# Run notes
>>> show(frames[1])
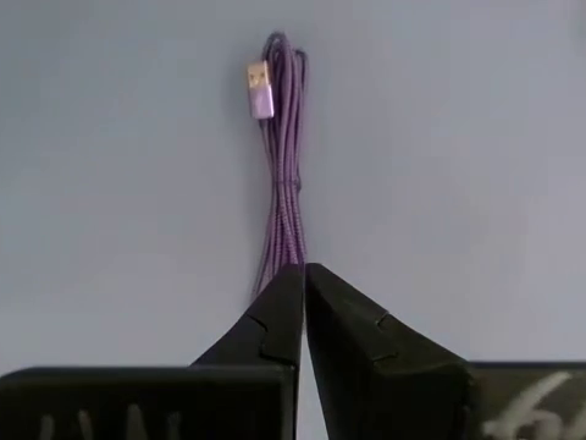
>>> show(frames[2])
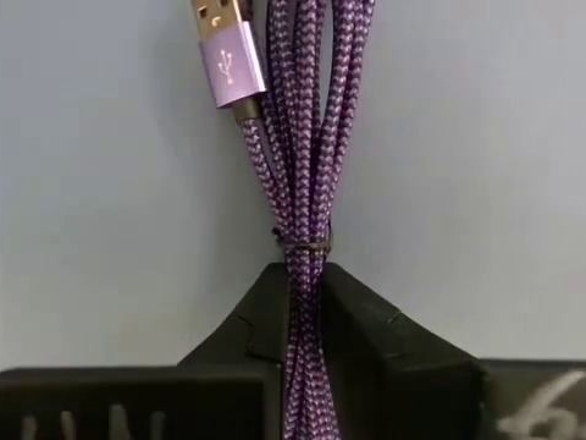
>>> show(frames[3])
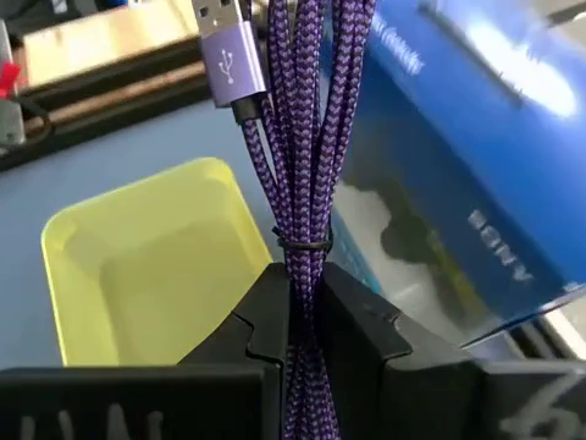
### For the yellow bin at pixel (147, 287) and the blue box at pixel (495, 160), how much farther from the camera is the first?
6.4 inches

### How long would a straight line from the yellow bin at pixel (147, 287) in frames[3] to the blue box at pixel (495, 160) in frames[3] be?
9.2 inches

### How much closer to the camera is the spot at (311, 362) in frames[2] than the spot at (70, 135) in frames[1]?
4.8 inches

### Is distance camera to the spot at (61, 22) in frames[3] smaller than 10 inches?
no

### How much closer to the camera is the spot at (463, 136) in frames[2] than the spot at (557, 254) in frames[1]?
5.3 inches

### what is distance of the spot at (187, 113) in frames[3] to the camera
13.3 inches

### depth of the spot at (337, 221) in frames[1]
9.3 inches

